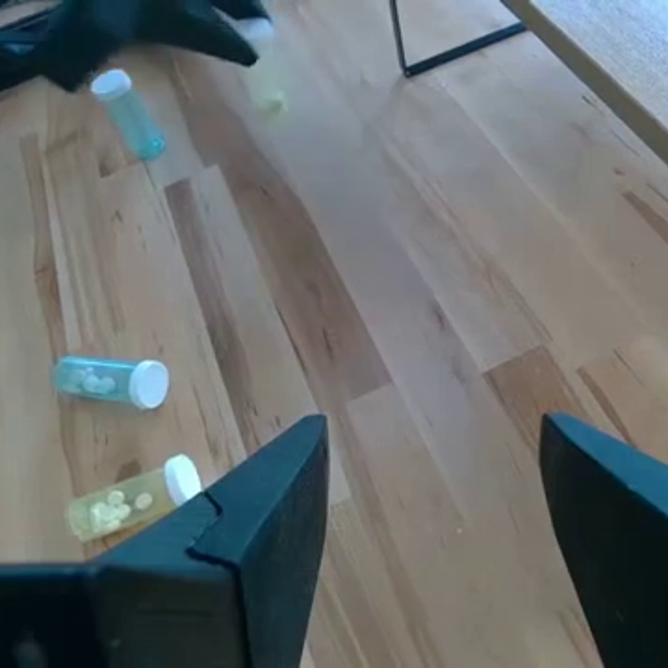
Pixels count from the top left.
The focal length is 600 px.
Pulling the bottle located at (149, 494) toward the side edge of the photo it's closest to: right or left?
left
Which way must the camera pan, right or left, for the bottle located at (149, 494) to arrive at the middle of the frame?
left
